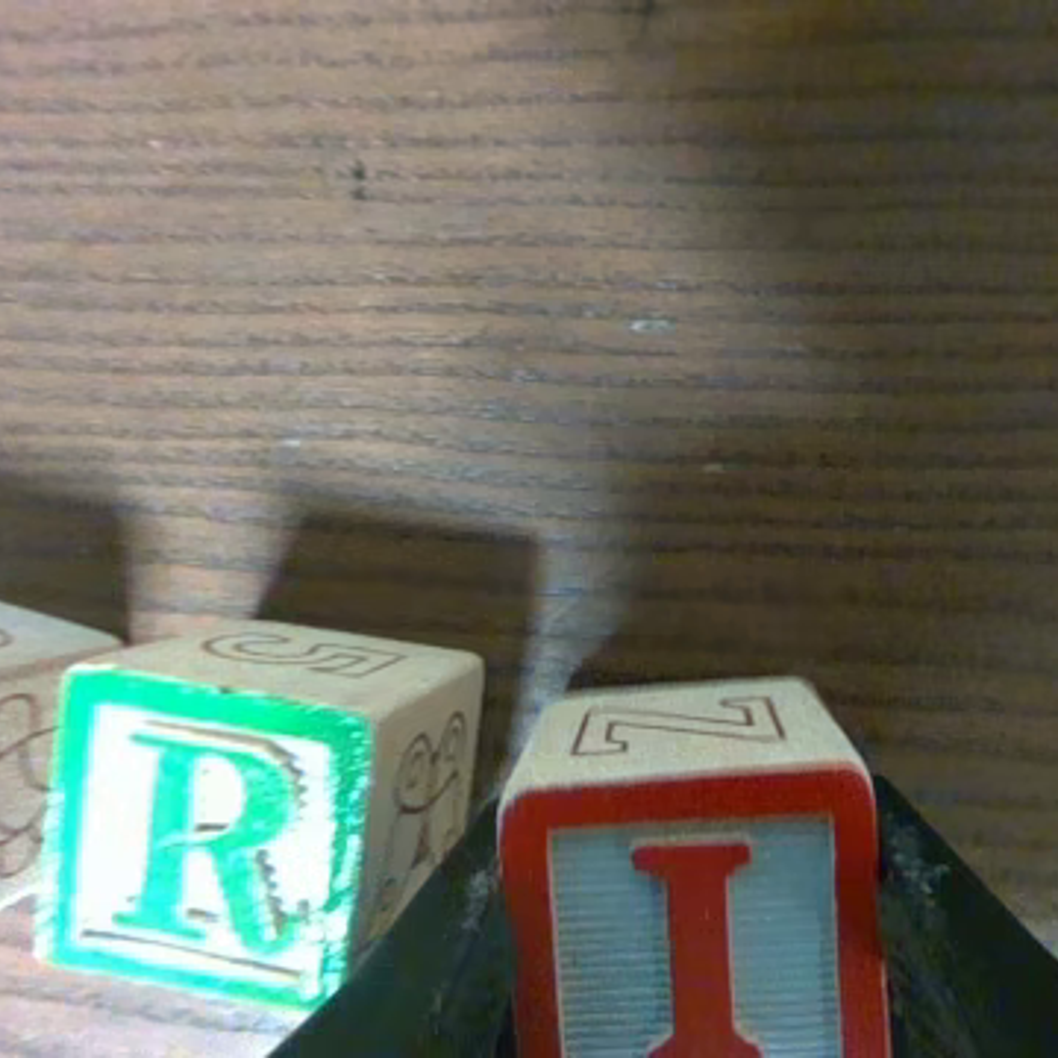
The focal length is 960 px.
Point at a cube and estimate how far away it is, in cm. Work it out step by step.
Pixel: (686, 806)
Endpoints: (505, 886), (877, 863)
Span in pixels = √((877 − 505)² + (886 − 863)²) = 373 px
Physical span ≈ 3.0 cm
Distance from the camera = focal length × physical span ÷ span in pixels = 960 × 3.0 ÷ 373 = 7.7 cm
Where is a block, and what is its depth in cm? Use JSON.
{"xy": [268, 739], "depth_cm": 8.3}
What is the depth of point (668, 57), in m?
0.11
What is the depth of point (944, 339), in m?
0.10
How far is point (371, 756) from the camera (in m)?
0.08
